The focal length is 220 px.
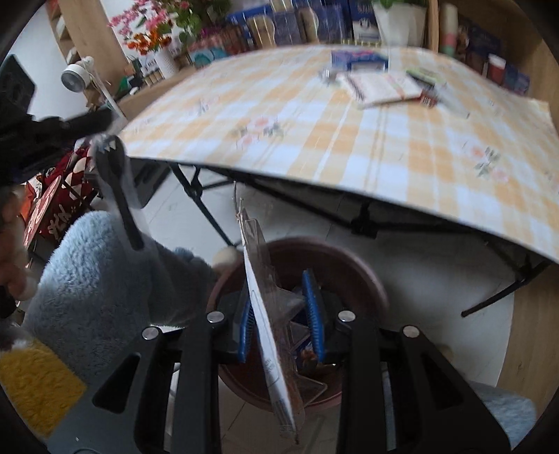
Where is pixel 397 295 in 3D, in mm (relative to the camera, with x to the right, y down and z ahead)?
(347, 211, 545)

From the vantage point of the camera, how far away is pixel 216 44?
23.58 inches

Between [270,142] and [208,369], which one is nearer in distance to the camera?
[208,369]

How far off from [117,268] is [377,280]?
36.4 centimetres

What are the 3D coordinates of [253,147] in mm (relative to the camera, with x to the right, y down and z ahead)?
(-29, -83, 224)

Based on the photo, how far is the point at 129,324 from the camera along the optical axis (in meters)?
0.226

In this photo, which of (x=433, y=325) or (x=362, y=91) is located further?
(x=433, y=325)

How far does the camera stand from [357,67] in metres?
0.259

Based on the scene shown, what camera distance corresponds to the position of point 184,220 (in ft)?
2.887

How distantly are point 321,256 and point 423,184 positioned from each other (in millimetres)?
213

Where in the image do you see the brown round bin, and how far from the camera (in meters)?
(363, 276), 0.284 meters

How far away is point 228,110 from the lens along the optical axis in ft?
0.972

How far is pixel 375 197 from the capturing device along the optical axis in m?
0.158

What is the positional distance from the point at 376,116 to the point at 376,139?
5.0cm

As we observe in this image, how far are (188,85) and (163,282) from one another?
1.759 feet

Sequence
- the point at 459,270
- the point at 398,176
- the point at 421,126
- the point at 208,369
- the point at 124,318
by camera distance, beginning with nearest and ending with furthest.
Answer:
1. the point at 208,369
2. the point at 398,176
3. the point at 421,126
4. the point at 124,318
5. the point at 459,270

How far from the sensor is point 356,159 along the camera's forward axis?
183 millimetres

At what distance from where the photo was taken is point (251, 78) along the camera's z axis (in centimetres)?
37.4

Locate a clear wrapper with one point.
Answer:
[117, 189]
